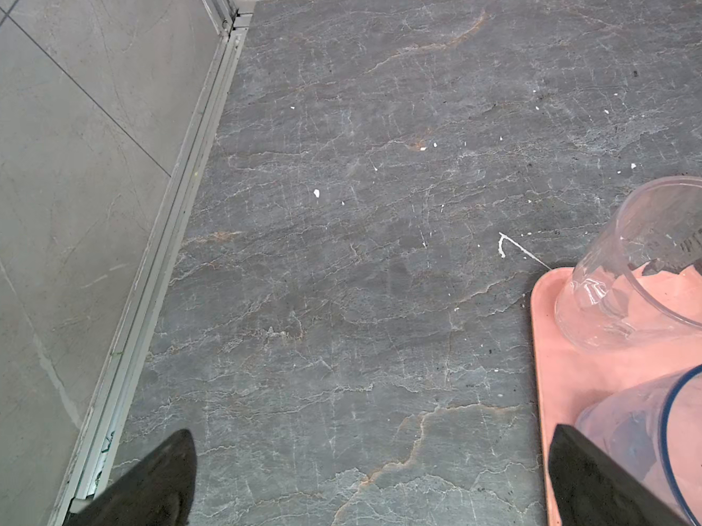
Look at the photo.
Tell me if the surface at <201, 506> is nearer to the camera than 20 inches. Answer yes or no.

yes

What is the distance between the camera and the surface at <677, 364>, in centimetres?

27 centimetres

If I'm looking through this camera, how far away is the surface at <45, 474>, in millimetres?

374 millimetres

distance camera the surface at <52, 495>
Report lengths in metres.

0.38 metres

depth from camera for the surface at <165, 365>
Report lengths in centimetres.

36 centimetres

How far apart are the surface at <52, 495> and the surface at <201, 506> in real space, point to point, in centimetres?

18 centimetres

